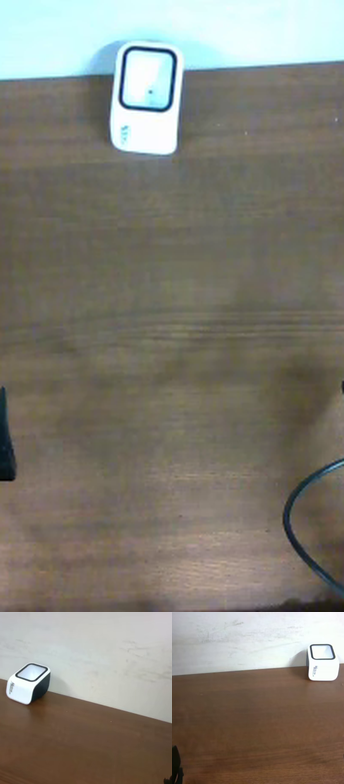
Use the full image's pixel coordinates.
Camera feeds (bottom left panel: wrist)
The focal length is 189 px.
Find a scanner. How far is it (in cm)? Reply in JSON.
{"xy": [29, 683], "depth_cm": 53.1}
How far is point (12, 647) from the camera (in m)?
0.636
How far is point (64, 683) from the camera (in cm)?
64.3
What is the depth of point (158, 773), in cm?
38.2
